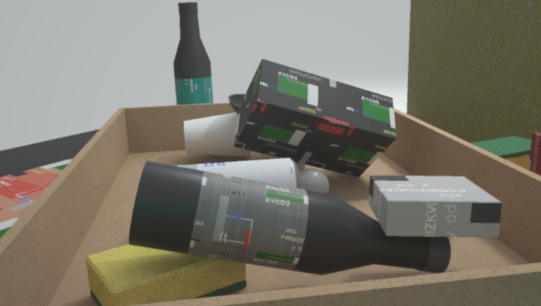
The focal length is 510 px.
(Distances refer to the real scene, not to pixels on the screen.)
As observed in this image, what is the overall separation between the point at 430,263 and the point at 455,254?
0.074 metres

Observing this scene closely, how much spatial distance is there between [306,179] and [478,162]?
0.174 meters

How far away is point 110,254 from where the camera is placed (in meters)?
0.387

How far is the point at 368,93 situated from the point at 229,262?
30.5 cm

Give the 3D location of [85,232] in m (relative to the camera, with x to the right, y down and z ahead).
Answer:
(-0.182, 0.078, 0.505)

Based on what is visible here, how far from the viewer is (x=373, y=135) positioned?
0.577 metres

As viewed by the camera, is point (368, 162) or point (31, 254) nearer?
point (31, 254)

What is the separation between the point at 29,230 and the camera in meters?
0.356

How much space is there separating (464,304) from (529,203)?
194 mm

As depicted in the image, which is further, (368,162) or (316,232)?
(368,162)

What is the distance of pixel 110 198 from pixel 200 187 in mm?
304

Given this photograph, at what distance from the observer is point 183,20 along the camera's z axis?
0.799m

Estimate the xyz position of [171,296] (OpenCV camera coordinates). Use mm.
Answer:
(-70, 101, 360)

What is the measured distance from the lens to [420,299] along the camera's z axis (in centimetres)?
25.6

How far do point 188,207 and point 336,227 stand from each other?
10.2 centimetres

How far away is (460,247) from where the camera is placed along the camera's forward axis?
17.74 inches

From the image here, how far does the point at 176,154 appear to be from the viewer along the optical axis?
0.795 meters

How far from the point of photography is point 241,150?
29.22 inches

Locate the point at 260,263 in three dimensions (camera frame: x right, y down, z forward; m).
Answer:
(-0.007, 0.078, 0.358)

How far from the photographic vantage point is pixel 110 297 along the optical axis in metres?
0.343
